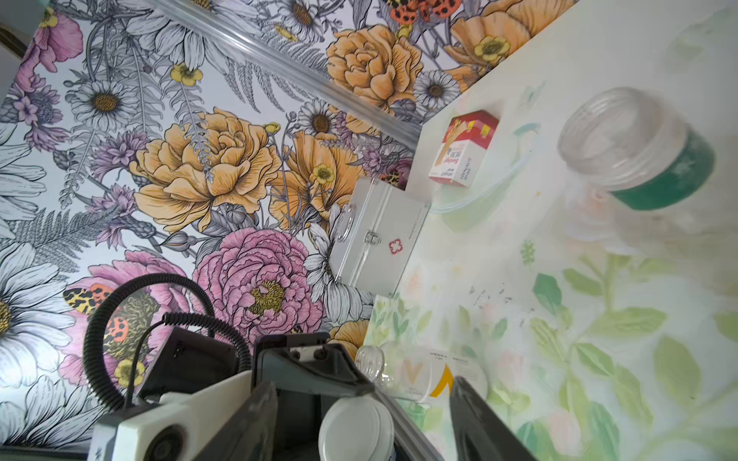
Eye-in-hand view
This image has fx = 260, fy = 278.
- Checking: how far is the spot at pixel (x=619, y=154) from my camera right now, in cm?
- 11.8 cm
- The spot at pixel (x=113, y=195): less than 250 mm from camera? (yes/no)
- no
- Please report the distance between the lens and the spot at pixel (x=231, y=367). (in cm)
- 23.5 cm
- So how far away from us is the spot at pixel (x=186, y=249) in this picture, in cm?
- 66.2 cm
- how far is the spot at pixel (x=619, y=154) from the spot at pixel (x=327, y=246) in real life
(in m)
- 0.706 m
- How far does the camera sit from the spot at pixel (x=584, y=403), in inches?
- 10.2 in
